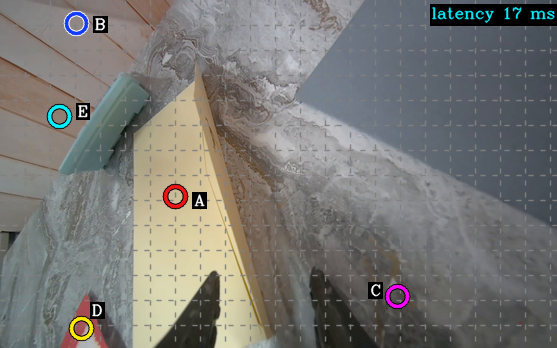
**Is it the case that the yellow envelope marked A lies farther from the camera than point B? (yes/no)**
no

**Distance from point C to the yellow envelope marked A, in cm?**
16.3 centimeters

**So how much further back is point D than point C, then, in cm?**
8.8 centimeters

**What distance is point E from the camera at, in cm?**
35.4 centimeters

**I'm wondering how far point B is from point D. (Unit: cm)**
41.1 centimeters

